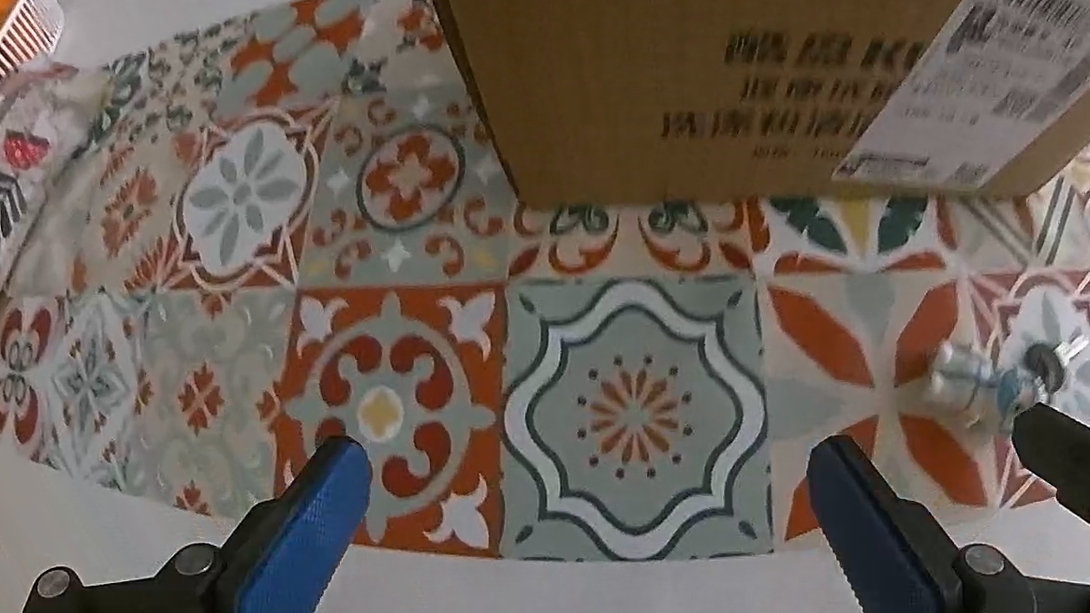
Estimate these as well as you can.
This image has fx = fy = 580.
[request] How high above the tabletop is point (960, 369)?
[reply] 15 millimetres.
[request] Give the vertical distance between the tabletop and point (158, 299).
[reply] 0 millimetres.
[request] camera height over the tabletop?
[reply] 198 millimetres.
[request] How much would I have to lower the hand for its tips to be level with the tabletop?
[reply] 64 millimetres.
